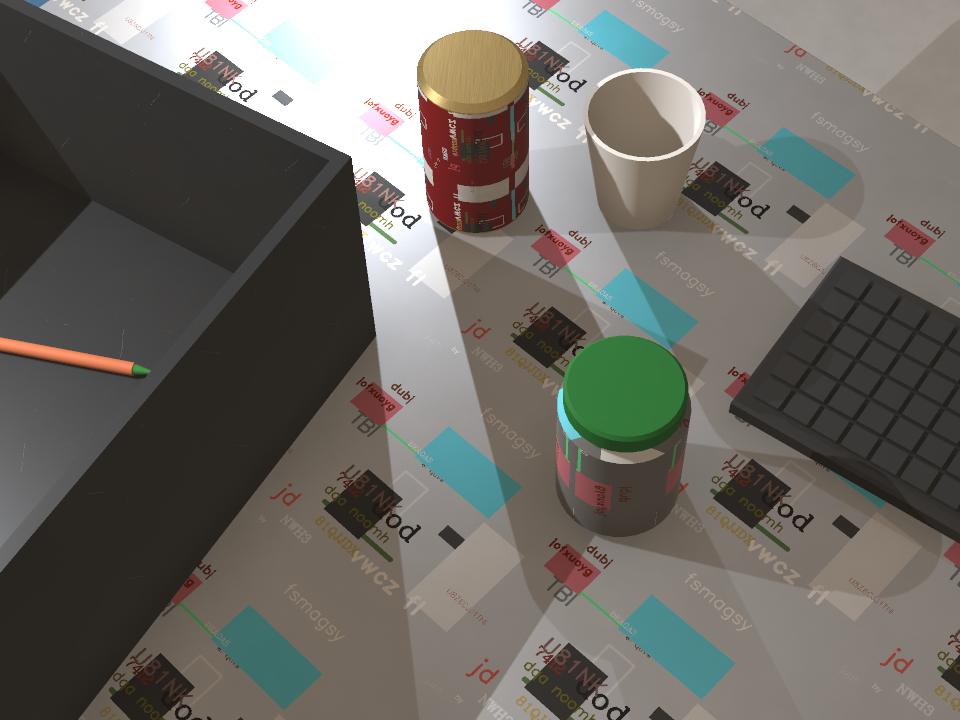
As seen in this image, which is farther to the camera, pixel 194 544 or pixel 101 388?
pixel 101 388

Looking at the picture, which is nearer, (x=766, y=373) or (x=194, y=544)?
(x=194, y=544)

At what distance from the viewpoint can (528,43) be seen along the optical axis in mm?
1152

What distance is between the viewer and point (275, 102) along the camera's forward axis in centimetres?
112.9

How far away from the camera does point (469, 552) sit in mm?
942

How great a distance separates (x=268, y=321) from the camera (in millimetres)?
882

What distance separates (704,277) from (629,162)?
3.79 inches

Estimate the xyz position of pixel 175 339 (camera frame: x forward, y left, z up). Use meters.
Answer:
(1.022, 0.186, 0.013)

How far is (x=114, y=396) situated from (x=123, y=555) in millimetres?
170

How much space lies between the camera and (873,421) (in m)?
0.96

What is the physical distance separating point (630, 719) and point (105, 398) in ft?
1.20

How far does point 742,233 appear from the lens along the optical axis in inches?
41.70

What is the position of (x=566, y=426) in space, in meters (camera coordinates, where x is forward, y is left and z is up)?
(0.880, -0.045, -0.035)

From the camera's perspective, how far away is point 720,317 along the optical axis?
1025mm

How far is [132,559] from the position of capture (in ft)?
2.84

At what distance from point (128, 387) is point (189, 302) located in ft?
0.23

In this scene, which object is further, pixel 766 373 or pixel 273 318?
pixel 766 373

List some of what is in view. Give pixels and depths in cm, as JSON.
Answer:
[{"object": "cup", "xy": [641, 129], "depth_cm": 106.2}]
